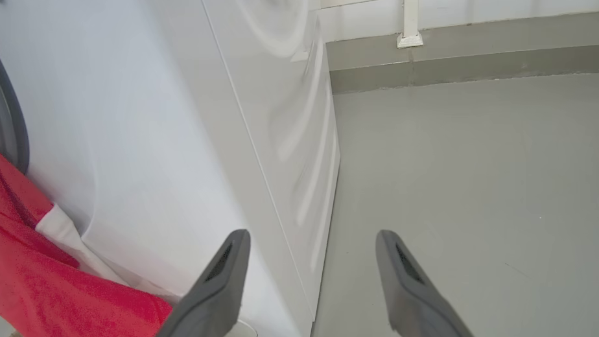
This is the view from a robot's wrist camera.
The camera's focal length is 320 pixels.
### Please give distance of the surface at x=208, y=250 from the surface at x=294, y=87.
20.0 cm

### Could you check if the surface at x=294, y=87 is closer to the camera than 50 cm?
yes

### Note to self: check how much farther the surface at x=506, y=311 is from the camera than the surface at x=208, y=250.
12.9 cm

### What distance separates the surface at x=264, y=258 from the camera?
26.5 cm

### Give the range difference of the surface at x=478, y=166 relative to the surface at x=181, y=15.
43.9 cm

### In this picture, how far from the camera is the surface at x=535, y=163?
58.2 cm

